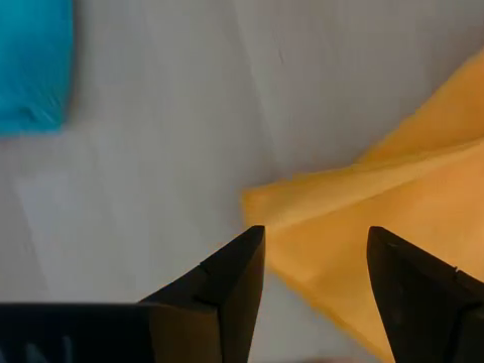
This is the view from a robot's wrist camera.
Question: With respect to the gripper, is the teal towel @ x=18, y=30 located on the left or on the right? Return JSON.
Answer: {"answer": "left"}

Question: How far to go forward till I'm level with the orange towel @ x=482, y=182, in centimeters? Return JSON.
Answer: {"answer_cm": 7.0}

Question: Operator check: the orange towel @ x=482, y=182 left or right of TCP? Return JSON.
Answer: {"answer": "right"}

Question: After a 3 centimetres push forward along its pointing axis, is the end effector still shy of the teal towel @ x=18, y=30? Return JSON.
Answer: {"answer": true}

